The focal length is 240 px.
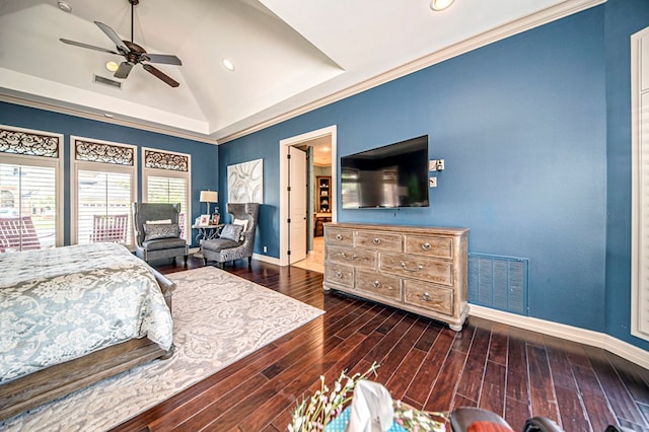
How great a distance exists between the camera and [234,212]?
5.07 meters

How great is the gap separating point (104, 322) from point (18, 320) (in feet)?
1.22

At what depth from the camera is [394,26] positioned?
230 cm

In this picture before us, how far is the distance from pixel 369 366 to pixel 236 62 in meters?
4.56

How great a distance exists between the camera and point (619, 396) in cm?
144

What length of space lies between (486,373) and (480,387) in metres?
0.19

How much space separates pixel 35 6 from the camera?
3.20 metres

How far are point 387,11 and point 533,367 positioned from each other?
3.14 meters

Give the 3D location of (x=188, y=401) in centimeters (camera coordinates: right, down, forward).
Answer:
(-83, 113, 143)

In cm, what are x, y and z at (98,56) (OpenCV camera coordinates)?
(-372, -263, 388)

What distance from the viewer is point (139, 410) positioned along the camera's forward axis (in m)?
1.36

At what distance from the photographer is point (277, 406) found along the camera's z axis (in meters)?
1.38

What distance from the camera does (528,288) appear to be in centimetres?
222

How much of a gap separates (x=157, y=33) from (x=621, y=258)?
20.8 ft

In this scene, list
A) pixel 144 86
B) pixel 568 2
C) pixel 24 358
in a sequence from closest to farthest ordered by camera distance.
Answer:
1. pixel 24 358
2. pixel 568 2
3. pixel 144 86

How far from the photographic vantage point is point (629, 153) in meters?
1.80

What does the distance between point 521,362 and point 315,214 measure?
710 cm

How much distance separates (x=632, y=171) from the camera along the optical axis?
1.78 meters

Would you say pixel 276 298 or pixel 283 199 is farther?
pixel 283 199

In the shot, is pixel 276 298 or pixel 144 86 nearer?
pixel 276 298

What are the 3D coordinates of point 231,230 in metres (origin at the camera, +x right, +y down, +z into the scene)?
(-1.87, 0.30, 4.75)

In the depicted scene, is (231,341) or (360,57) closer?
(231,341)

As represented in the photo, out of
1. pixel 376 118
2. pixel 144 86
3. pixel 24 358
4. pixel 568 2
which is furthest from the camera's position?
pixel 144 86
